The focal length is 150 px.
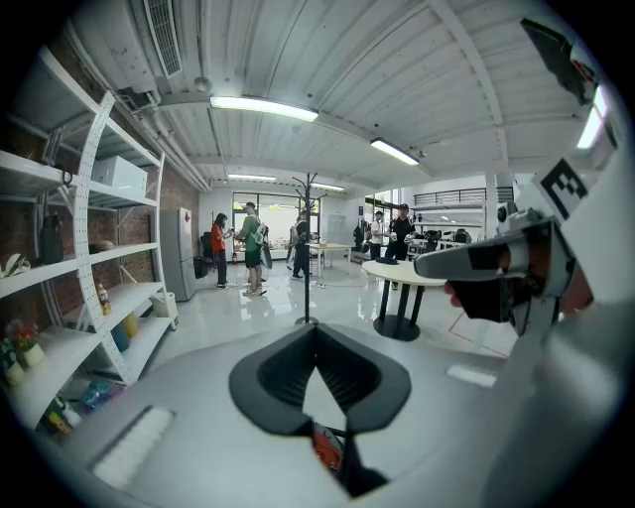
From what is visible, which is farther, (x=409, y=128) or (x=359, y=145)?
(x=359, y=145)

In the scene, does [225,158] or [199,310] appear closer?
[199,310]

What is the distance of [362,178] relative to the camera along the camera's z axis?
3925 millimetres

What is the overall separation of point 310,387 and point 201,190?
5.219 meters

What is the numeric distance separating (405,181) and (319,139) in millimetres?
2760

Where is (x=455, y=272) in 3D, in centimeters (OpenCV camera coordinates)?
(11.2, 1.2, 9.8)

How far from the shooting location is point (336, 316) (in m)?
1.787

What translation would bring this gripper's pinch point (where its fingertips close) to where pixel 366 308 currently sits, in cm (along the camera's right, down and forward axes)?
(64.6, 65.0, 186.1)

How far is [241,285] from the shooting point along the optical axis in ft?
8.864

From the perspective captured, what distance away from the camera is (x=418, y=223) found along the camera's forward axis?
10.125ft

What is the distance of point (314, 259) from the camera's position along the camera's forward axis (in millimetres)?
4790

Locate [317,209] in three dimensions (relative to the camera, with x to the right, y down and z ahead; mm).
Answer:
(-80, -1633, 5004)

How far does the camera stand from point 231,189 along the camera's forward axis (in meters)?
4.053

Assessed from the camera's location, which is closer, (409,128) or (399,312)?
(399,312)

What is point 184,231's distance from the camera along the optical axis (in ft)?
5.819

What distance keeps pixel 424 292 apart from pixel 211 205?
583.4 cm

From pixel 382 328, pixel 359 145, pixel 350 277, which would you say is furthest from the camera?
pixel 350 277

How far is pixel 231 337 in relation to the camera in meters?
1.262

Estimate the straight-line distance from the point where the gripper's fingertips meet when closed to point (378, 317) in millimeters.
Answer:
1847

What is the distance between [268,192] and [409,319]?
16.277ft

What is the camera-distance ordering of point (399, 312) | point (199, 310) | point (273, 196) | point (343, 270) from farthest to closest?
1. point (273, 196)
2. point (343, 270)
3. point (199, 310)
4. point (399, 312)

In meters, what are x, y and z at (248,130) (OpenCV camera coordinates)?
(-1.131, -2.034, 1.847)

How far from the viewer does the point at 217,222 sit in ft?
7.906

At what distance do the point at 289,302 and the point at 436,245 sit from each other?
2763 millimetres

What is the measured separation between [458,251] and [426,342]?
1.651 meters

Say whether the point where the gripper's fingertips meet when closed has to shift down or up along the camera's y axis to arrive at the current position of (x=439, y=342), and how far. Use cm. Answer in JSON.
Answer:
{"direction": "down", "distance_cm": 79.1}

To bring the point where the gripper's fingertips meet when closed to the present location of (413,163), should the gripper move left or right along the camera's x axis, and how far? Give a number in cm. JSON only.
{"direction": "right", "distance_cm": 165.8}
